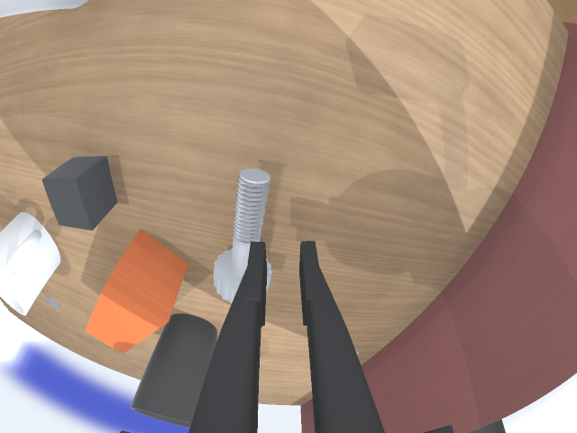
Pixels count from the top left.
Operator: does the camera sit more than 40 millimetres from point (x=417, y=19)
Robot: yes
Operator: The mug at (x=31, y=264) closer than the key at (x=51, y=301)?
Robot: yes
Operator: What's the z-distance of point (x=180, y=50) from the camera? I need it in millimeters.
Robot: 93 millimetres
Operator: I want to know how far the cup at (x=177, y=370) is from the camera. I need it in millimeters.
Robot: 161 millimetres
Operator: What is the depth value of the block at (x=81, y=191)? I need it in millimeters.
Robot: 101 millimetres
